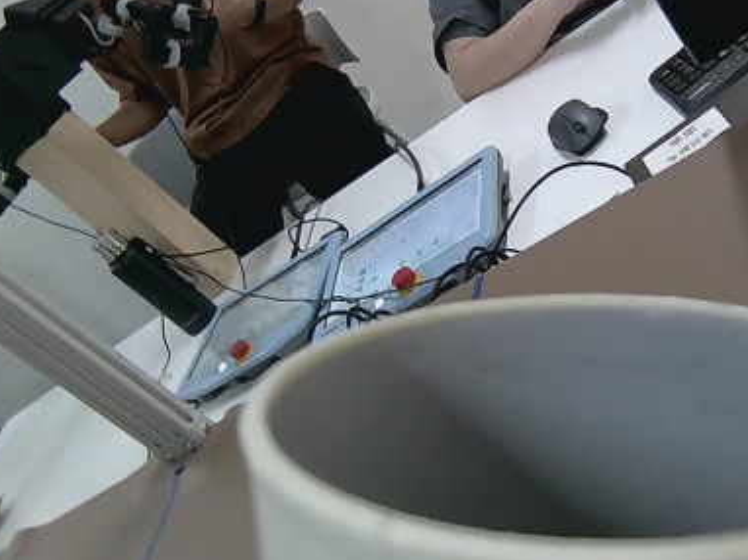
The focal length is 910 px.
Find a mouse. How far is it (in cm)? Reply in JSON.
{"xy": [574, 128], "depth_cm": 109.7}
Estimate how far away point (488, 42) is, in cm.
143.5
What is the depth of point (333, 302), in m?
1.206
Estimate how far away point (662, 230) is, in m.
0.686
